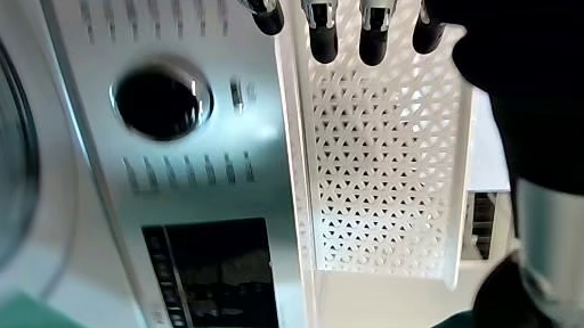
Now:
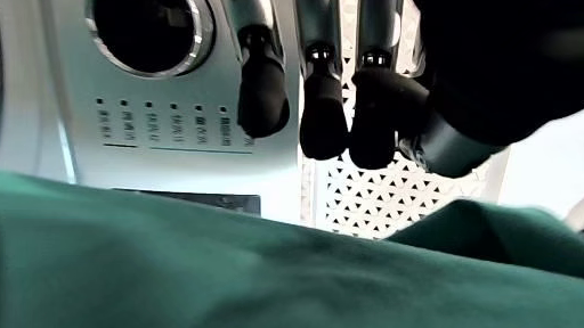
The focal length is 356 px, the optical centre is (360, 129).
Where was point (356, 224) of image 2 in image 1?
[350, 226]
